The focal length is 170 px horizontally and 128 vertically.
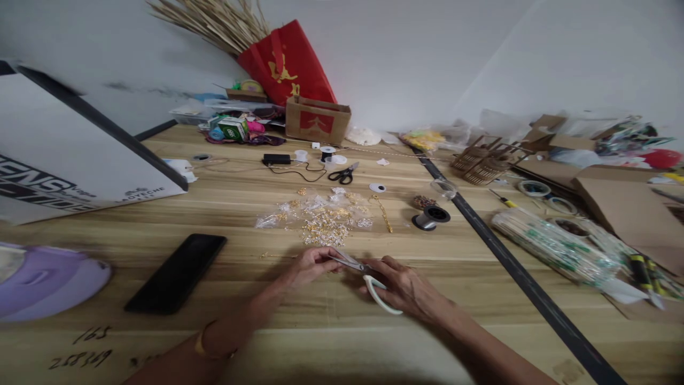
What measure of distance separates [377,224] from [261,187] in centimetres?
36.8

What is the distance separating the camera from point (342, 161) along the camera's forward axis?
2.178 feet

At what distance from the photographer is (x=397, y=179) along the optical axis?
2.039 ft

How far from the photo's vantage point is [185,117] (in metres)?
0.724

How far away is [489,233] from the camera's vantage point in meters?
0.472

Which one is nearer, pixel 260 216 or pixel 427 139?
pixel 260 216

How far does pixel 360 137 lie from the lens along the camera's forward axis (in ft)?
2.732

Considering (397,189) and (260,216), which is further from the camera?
(397,189)

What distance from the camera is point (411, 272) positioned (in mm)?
279

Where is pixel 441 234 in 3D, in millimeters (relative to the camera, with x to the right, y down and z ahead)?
(289, 138, 450)

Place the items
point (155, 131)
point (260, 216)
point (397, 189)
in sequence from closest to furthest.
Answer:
point (260, 216) → point (397, 189) → point (155, 131)

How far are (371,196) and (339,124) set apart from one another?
0.430m

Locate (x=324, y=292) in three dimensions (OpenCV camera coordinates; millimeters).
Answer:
(-20, 237, 307)

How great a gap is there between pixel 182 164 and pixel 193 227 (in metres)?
0.306

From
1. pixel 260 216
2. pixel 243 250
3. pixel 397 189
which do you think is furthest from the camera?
pixel 397 189

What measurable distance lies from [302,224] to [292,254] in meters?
0.096

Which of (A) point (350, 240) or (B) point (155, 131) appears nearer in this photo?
(A) point (350, 240)

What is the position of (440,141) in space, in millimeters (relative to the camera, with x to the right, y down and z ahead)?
(536, -367, 843)

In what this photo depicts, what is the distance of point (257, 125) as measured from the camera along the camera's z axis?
740mm

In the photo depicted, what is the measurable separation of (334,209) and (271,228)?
0.172m

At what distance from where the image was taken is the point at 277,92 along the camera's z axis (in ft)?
2.401

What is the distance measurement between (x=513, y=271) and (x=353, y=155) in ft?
2.205

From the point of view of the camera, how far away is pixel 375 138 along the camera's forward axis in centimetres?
85.9
